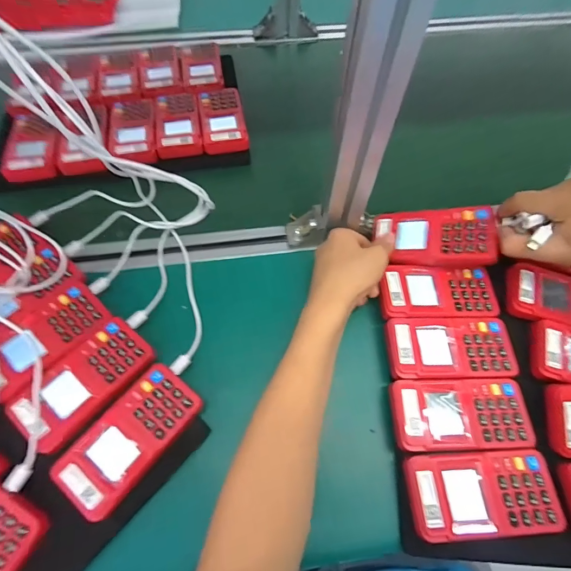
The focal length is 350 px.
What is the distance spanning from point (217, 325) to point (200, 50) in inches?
17.72

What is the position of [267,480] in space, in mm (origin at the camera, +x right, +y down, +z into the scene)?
(-14, 147, 261)

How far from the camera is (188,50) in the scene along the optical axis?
545 mm

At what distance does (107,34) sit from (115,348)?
552 mm

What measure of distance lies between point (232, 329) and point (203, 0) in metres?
0.638

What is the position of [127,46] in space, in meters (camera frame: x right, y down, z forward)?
(-0.250, -0.378, 0.551)

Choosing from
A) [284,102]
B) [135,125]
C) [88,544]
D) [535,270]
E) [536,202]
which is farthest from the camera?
[284,102]

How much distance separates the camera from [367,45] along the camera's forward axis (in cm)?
21.9

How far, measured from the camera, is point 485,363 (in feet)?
1.111

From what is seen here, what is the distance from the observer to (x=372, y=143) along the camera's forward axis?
0.291 metres

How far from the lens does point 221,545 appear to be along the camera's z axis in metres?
0.240

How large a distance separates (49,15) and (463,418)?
0.846m

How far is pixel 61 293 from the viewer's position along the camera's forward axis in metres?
0.360

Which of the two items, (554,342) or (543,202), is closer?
(543,202)

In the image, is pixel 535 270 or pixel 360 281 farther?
pixel 535 270

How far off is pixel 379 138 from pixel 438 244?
139 mm

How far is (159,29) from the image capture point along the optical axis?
597mm

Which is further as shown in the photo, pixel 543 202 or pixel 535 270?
pixel 535 270

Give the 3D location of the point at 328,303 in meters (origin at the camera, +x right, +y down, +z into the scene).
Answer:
(0.038, 0.016, 0.303)

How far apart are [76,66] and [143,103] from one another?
0.443ft

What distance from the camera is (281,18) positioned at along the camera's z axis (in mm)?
577

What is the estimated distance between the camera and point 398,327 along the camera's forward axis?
34.8 cm

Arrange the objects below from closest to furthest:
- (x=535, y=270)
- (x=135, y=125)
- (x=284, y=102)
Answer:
(x=535, y=270) → (x=135, y=125) → (x=284, y=102)
